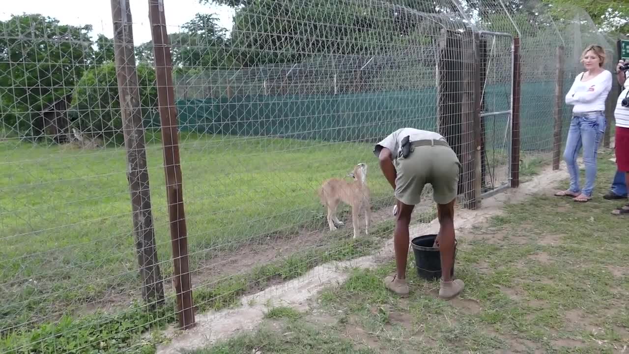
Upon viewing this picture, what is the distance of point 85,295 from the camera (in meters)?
3.53

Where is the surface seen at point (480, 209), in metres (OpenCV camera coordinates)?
(2.07, 0.40, 6.09)

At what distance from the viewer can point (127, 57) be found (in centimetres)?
281

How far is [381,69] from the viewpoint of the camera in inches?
180

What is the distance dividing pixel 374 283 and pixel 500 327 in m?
0.99

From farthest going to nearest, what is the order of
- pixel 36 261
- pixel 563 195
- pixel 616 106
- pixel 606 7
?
pixel 606 7
pixel 563 195
pixel 616 106
pixel 36 261

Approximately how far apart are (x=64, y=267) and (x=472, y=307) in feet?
10.0

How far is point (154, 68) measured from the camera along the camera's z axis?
2871 millimetres

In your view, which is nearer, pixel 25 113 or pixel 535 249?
pixel 25 113

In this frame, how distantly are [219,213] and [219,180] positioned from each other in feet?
1.16

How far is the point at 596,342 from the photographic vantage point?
299cm

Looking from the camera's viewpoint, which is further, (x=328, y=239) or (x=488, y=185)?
(x=488, y=185)

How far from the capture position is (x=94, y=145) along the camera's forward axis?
2703mm

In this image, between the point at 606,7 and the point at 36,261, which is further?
the point at 606,7

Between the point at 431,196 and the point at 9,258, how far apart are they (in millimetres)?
4672

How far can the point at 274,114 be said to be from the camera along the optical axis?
12.1 ft

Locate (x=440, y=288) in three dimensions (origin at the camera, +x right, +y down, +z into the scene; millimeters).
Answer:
(954, 846, 3709)

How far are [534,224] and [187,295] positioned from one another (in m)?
3.97

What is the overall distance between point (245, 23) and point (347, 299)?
82.5 inches

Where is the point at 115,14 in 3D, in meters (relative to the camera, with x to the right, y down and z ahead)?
(-1.12, -0.92, 2.76)

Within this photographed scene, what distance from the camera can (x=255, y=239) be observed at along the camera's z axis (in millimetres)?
4691

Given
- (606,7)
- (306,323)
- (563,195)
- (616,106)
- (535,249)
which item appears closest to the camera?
(306,323)

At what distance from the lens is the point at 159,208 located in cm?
397
